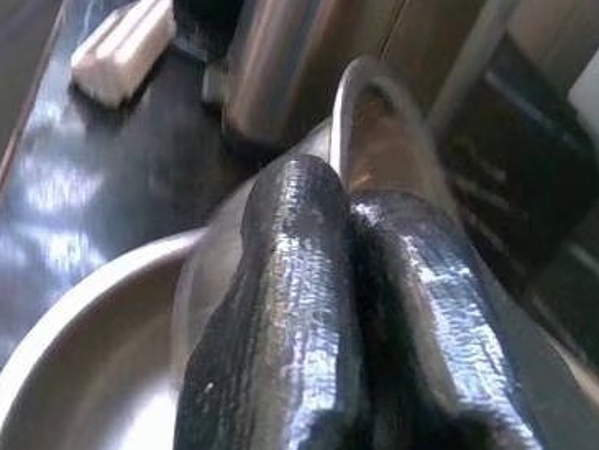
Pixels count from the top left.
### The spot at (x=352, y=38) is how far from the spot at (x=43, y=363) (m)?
Around 0.191 m.

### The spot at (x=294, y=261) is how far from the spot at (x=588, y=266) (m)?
Around 0.322 m.

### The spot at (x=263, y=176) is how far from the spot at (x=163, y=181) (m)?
Around 0.205 m.

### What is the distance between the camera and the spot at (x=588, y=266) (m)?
Around 0.353 m.

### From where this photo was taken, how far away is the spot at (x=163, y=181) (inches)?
Around 11.3 in.

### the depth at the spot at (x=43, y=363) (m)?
Around 0.170 m.

